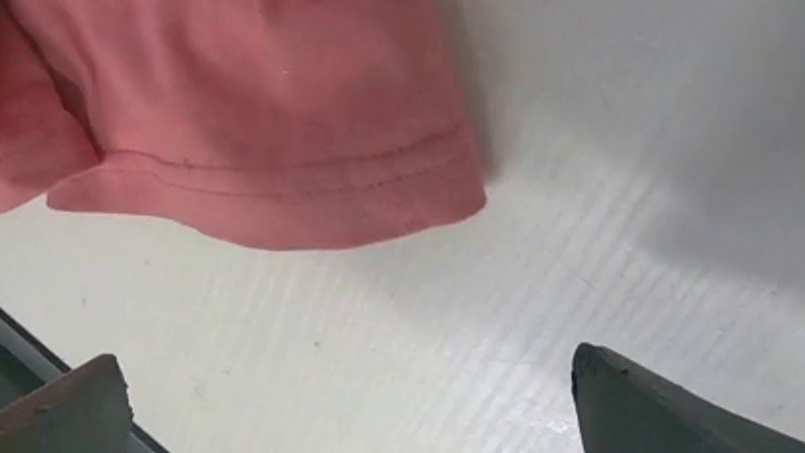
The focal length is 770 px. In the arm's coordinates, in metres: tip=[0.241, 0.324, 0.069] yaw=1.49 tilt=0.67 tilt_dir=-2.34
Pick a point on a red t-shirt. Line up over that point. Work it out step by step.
Red t-shirt: at (139, 0)
Spot straight below the gripper: (470, 255)
Error right in the picture ≈ -0.088 m
Error up in the picture ≈ 0.057 m
Picture right, in the arm's axes = (cos(yaw), sin(yaw)) = (cos(1.49), sin(1.49)) = (0.081, 0.997)
Picture up, in the arm's axes = (-sin(yaw), cos(yaw)) = (-0.997, 0.081)
Move = error right × picture right + error up × picture up = -0.088 × (0.081, 0.997) + 0.057 × (-0.997, 0.081) = (-0.064, -0.083) m
Target = tip + move = (0.241, 0.324) + (-0.064, -0.083) = (0.177, 0.241) m
Length of the move = √((-0.064)² + (-0.083)²) = 0.105 m
Lined up before moving (within 0.02 m)? 0.105 ≥ 0.02, so no
